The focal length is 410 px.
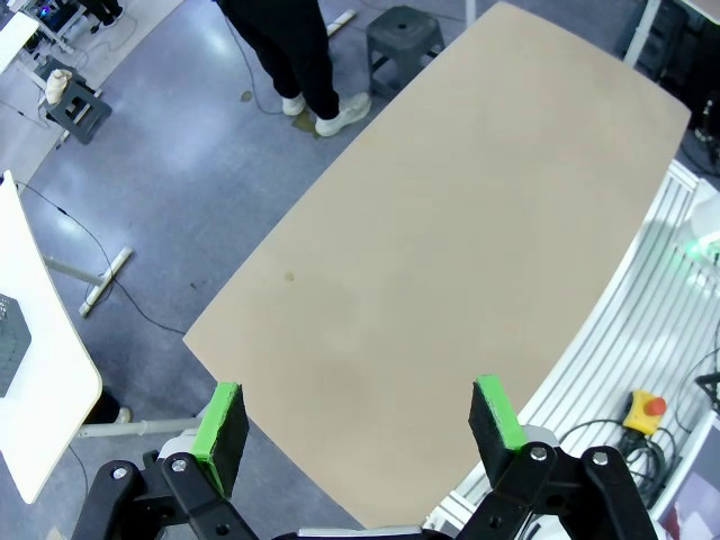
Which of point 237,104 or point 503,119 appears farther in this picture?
point 237,104

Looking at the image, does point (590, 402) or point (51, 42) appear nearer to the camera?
point (590, 402)

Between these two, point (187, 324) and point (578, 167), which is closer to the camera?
point (578, 167)

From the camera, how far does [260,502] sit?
1.545 m

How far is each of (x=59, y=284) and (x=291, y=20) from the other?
83.14 inches

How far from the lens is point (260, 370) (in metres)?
0.761

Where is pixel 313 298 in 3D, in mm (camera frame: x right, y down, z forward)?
(-87, 42, 779)

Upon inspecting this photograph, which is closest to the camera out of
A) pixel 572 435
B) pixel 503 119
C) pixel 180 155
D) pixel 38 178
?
pixel 572 435

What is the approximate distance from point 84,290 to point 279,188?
1336 mm

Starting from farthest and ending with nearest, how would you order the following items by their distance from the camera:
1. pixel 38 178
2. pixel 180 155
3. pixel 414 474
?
pixel 38 178
pixel 180 155
pixel 414 474

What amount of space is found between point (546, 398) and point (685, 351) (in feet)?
1.241

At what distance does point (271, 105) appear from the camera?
6.792 ft

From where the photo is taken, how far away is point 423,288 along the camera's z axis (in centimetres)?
74.2

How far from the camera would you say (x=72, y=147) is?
7.965 ft

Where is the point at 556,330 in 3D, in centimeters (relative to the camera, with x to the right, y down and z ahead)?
(35.5, 9.6, 67.2)

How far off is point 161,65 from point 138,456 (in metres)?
2.564

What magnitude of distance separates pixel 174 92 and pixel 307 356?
7.687ft

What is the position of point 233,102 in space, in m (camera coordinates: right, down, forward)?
(-0.726, -1.006, 2.142)

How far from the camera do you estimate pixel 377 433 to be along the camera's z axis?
687 mm

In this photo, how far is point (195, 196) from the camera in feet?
6.592

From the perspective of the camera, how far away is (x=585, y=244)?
0.699 metres

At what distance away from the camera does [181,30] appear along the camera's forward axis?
253.4cm

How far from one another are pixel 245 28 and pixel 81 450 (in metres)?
2.286
